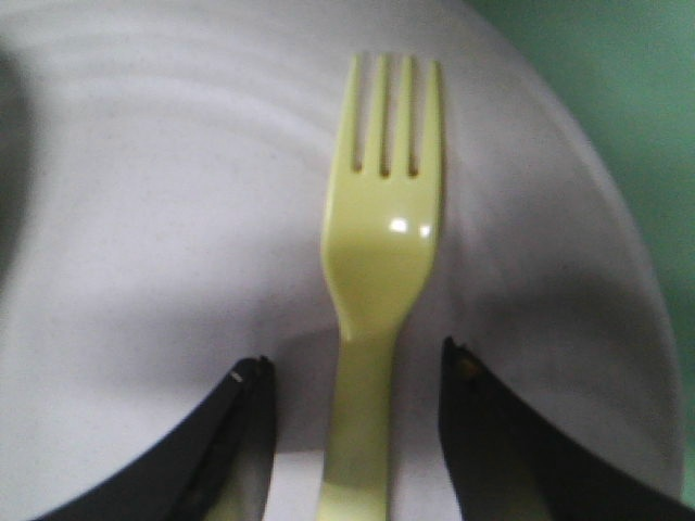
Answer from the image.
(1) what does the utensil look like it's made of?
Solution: plastic, by the look of it
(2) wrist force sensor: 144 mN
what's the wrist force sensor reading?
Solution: 144 mN
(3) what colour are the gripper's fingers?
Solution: black
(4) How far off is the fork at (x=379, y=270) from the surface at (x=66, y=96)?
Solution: 81 mm.
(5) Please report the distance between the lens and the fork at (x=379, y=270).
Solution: 117 mm.
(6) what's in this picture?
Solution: a yellow-green fork lies on a pale round surface with faint ridges, between two dark gripper fingers, with some green at the right edge.
